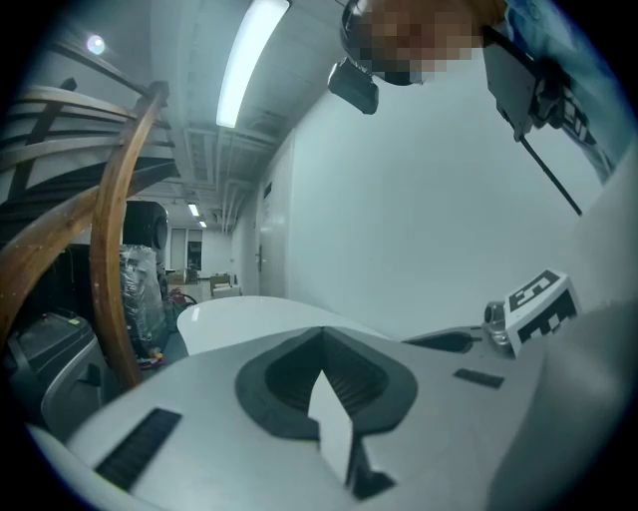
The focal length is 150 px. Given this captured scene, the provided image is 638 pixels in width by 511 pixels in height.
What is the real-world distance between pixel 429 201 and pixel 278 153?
1406 millimetres

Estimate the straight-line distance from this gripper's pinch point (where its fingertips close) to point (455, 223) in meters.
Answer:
0.406

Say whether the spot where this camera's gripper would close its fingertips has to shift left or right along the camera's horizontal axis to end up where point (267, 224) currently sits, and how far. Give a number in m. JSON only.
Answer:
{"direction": "left", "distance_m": 0.530}

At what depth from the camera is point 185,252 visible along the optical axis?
114.50 inches

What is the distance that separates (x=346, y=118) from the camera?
564mm

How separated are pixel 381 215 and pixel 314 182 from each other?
1.568 feet

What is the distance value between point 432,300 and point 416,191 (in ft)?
1.041

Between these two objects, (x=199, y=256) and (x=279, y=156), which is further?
(x=199, y=256)

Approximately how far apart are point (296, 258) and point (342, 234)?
1.472ft

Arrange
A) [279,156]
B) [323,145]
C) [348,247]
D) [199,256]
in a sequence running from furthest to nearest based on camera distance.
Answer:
[199,256], [279,156], [323,145], [348,247]

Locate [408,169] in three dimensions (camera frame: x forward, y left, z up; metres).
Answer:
(0.386, -0.272, 0.260)

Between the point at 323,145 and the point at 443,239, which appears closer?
the point at 443,239

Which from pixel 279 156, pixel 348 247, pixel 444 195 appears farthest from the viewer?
pixel 279 156

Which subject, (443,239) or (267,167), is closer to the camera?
(443,239)

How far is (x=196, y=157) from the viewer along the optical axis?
1.634 m

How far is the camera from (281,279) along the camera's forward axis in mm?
1173

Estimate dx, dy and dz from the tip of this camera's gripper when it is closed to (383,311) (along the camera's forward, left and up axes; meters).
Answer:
(0.371, -0.213, -0.148)

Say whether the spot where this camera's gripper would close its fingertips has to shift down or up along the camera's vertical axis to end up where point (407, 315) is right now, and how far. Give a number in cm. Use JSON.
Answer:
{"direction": "down", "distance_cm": 13.9}

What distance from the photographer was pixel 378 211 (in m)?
0.489

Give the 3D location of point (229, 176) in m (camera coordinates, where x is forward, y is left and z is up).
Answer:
(2.006, 1.409, 1.225)

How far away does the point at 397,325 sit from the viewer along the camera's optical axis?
437 mm

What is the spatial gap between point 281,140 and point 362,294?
1499 mm

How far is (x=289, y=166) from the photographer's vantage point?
105.3 cm

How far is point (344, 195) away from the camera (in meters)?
0.616

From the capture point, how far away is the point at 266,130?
4.253ft

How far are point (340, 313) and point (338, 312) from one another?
14mm

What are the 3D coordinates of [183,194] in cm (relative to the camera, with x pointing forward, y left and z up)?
(232.3, 275.6, 121.9)
